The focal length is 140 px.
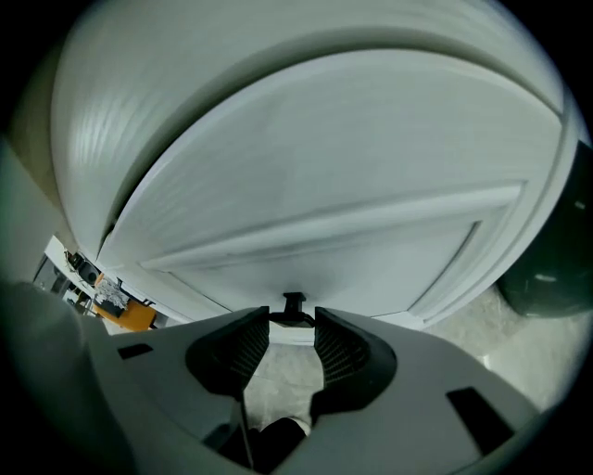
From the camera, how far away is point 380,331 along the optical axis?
0.063 meters

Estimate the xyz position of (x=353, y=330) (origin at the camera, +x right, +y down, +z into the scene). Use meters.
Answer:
(0.032, 0.052, 0.067)

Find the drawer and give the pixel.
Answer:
[315,185]

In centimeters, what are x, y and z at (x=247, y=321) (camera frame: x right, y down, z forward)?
(-3.2, 5.4, 8.2)

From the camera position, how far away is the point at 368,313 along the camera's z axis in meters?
0.125

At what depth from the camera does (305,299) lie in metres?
0.115

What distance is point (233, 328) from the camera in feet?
0.226

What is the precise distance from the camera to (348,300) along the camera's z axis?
0.101 m

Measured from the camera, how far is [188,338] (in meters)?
0.052

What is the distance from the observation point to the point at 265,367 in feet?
1.470

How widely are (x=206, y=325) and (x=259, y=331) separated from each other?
43 millimetres

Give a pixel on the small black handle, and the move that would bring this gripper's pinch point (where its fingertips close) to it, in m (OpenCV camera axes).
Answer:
[293,309], offset (0.005, 0.003, -0.003)

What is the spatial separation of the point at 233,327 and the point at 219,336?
0.040ft

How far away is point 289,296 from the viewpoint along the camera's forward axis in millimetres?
115
